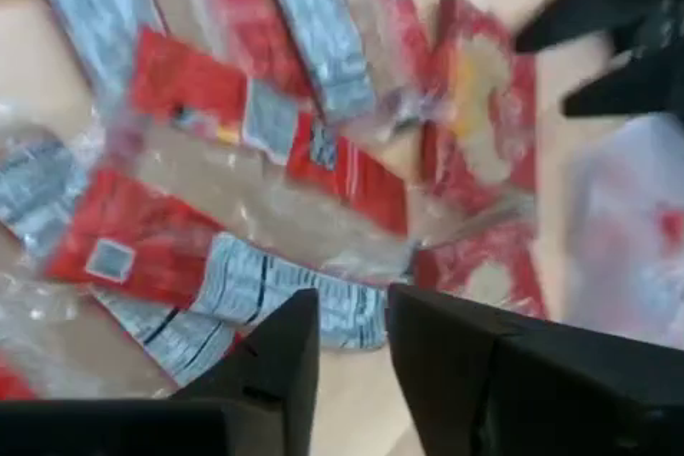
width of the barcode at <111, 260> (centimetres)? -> 1.5
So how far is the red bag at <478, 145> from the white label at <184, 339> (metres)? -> 0.235
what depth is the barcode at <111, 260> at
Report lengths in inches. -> 6.9
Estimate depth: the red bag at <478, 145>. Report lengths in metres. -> 0.319
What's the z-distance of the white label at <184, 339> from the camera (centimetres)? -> 19.2
